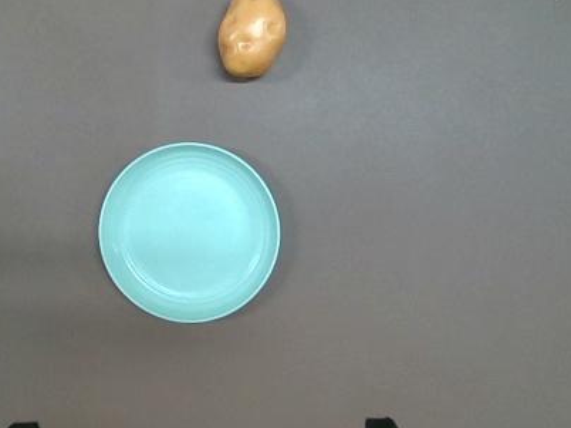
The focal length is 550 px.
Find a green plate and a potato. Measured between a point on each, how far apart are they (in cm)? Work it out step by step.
Green plate: pixel (191, 233), depth: about 61.4 cm
Potato: pixel (252, 30), depth: about 54.5 cm
Gap across the image: about 21.4 cm
Depth gap = 61.4 - 54.5 = 6.9 cm
Total distance = sqrt(gap across the image^2 + depth gap^2) = sqrt(21.4^2 + 6.9^2) = 22.5 cm
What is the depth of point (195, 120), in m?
0.61
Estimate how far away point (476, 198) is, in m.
0.62
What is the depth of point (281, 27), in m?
0.56
